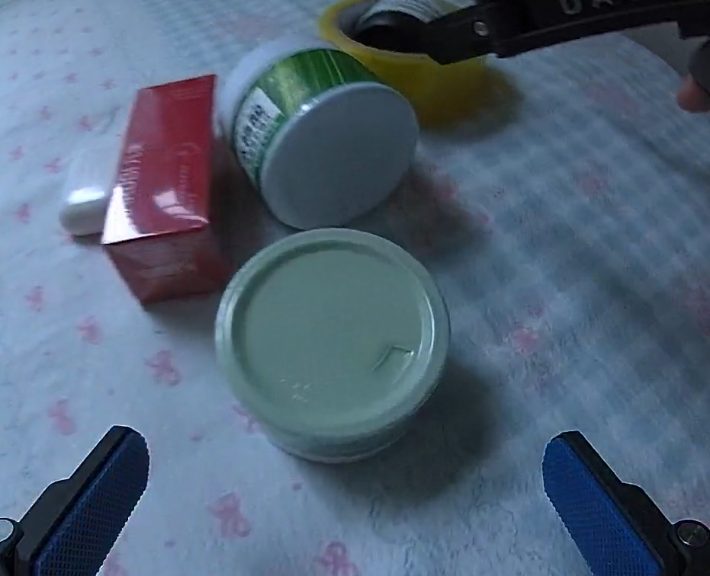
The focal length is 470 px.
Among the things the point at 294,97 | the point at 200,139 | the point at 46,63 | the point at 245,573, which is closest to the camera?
the point at 245,573

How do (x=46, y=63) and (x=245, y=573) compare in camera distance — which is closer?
(x=245, y=573)

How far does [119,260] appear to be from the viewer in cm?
15.7

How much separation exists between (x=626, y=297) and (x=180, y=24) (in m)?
0.347

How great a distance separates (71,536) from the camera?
0.068 metres

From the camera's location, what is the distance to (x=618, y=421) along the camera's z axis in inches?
5.99

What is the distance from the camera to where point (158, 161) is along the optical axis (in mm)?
171

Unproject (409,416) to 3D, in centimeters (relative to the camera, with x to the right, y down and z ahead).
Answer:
(1.6, 3.6, 12.9)

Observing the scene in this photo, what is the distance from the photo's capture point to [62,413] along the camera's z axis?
0.153 meters

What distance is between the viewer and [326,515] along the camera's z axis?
14.0 centimetres

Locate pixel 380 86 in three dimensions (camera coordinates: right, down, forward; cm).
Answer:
(1.0, -7.3, 16.0)

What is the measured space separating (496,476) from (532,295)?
76 millimetres

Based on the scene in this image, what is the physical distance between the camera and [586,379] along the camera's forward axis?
0.162m

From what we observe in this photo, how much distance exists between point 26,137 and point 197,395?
21.8cm

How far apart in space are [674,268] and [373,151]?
15.3 cm

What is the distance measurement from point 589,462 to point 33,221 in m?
0.257

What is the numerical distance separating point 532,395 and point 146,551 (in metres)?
0.147

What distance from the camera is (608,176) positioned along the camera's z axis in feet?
0.720

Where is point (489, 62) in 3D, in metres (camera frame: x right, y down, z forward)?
(0.087, -0.147, 0.272)

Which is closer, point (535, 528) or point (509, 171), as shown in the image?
point (535, 528)

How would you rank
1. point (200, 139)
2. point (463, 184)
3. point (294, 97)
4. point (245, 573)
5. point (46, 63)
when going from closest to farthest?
point (245, 573) < point (294, 97) < point (200, 139) < point (463, 184) < point (46, 63)

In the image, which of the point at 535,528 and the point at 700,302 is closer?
the point at 535,528

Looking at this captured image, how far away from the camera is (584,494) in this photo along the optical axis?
0.285ft
